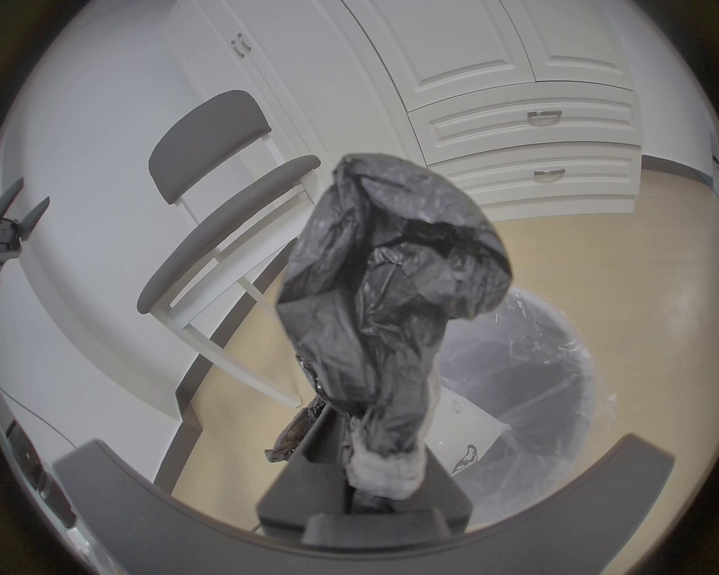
| foreground pick, the surface at (446, 131) vs the surface at (214, 142) | The surface at (214, 142). |
| nearer of the surface at (206, 420) and the surface at (516, 147) | The surface at (516, 147). |
| farther object (the surface at (210, 352) | the surface at (201, 169)) | The surface at (201, 169). |
| the surface at (225, 136) depth estimate | 39 centimetres. |
